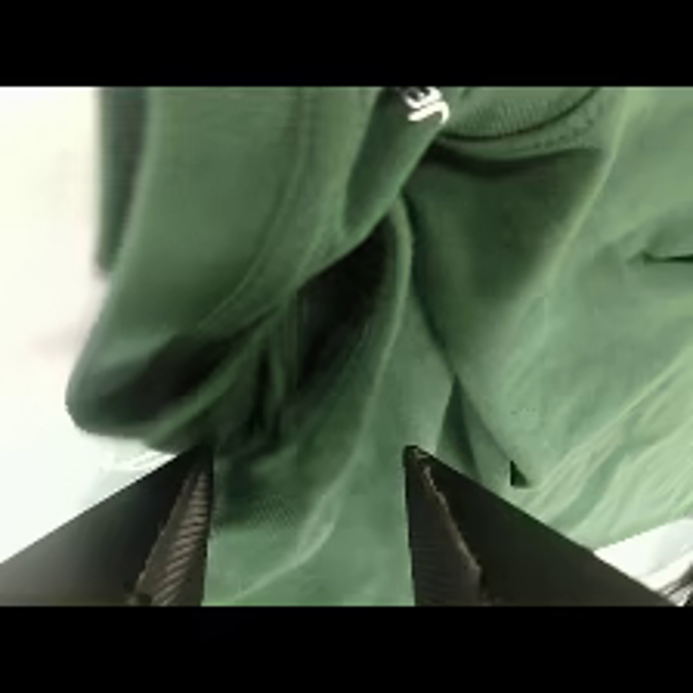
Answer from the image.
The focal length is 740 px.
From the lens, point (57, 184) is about 0.128 m away.
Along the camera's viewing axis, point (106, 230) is 0.138 m out.
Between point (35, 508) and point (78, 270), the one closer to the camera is point (78, 270).
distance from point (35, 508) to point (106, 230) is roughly 0.069 m
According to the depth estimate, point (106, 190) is 0.133 m from the camera.
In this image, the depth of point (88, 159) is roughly 0.129 m.
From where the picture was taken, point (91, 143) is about 0.127 m away.
